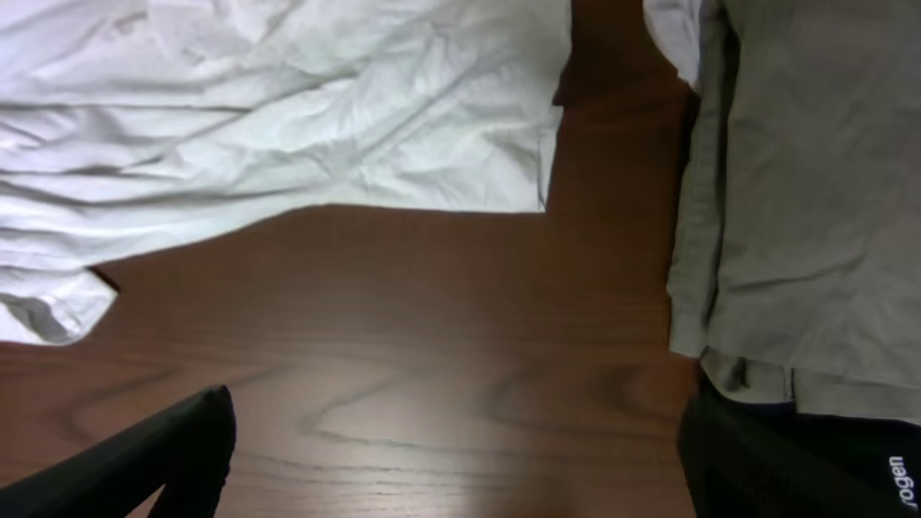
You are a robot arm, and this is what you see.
What distance along the pointing axis separates the jaws from the white cloth @ (206, 114)? A rough figure will do. Tell me briefly.
Around 295 millimetres to go.

What distance along the pointing axis separates the jaws from the grey-beige garment @ (795, 278)? A rough figure will do. Tell me briefly.
Around 195 millimetres to go.

Sideways and up-down adjustment to point the claw at the white cloth @ (206, 114)? A rough figure will do. Tell me briefly.
193 millimetres left and 23 millimetres up in the tool frame.

I'm aiming for the grey-beige garment @ (795, 278): left or right from here? Tell me briefly.
From what I can see, right.

